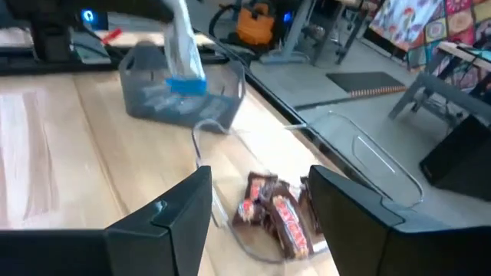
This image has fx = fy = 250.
The grey bin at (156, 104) is positioned to the gripper's left.
To be level with the grey bin, the gripper must still advance 30.0 centimeters.
